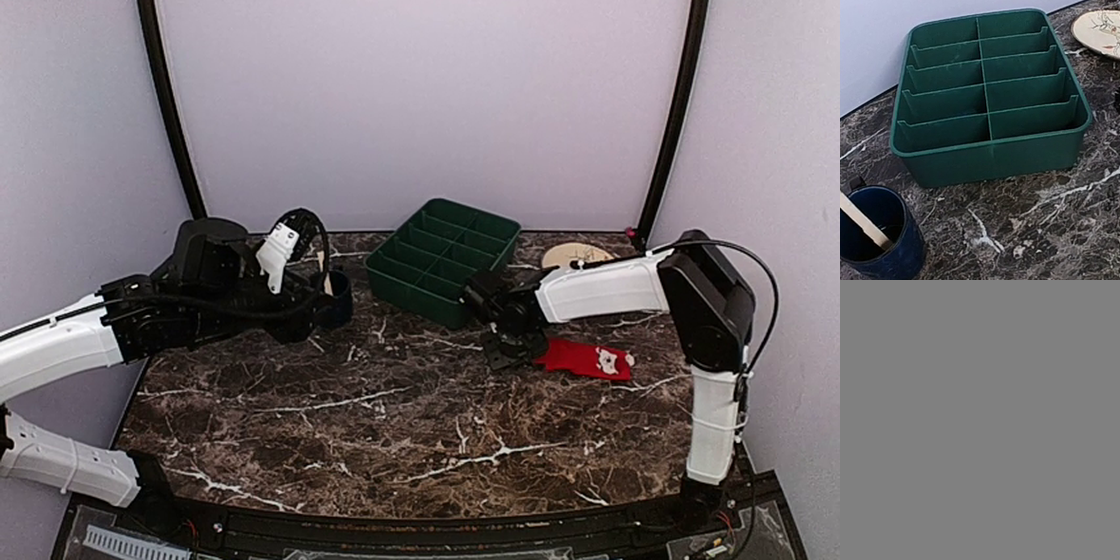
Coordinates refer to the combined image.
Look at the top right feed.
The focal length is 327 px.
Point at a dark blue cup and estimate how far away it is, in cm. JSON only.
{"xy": [897, 263], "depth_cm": 29.3}
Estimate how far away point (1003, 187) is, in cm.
41.2
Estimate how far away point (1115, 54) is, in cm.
55.8
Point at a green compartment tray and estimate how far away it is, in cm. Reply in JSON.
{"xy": [1001, 151], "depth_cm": 36.4}
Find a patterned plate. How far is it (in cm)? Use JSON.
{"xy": [1085, 32], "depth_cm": 60.3}
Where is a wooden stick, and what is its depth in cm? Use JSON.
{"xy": [852, 211], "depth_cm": 30.7}
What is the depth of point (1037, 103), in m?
0.46
